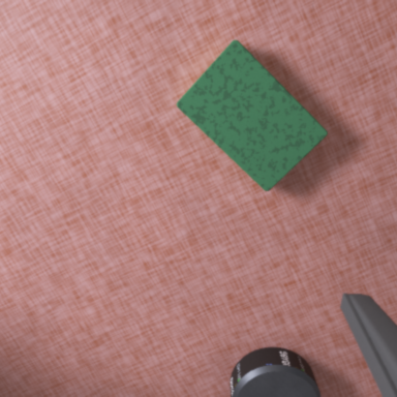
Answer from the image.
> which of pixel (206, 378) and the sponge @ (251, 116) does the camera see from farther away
Pixel (206, 378).
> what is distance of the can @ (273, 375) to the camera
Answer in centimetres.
38.3 centimetres.
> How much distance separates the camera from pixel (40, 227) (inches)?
15.2 inches.
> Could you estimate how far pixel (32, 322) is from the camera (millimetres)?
415 millimetres.
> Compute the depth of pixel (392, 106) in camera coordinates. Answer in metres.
0.350 metres.
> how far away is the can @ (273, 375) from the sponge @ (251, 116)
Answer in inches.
9.3 inches.
